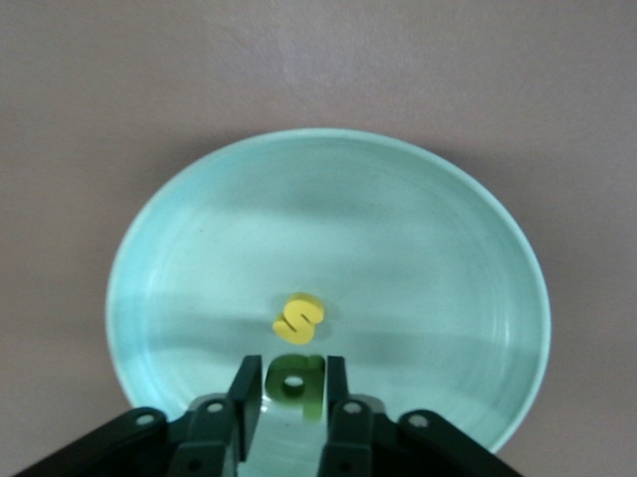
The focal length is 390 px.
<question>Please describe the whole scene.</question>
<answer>A pale blue-green dish sits on a plain brownish-grey surface, with a yellow letter S lying in it. Black gripper fingers reach in from the bottom of the view, with a green letter-shaped piece between them.</answer>
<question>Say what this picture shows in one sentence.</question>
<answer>A black gripper with a green letter-shaped piece between its fingers is over a pale turquoise dish that has a yellow letter in it.</answer>
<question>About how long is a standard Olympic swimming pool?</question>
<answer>50 metres</answer>
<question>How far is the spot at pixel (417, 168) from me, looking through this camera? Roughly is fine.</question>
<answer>about 15 centimetres</answer>
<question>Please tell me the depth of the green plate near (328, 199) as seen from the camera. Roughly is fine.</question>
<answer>about 17 centimetres</answer>
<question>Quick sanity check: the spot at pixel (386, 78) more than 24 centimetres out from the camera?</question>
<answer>nope</answer>
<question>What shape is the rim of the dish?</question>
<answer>The rim of the dish is round, looking slightly oval from this angle.</answer>
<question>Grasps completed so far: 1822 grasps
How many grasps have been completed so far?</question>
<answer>1822 grasps</answer>
